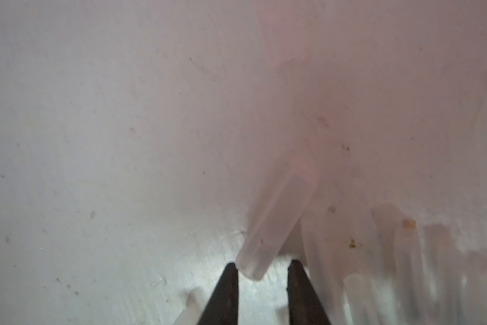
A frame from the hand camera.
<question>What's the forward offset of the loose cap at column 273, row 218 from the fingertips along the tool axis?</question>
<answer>Around 1.6cm forward.</answer>
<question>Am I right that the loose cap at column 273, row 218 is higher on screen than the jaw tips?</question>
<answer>Yes.</answer>
